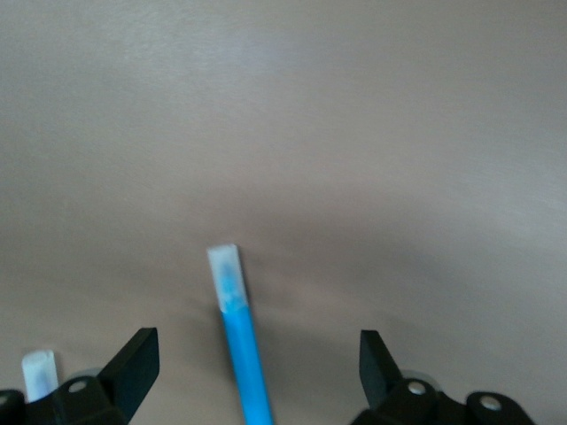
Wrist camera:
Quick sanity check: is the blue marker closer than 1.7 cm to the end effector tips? no
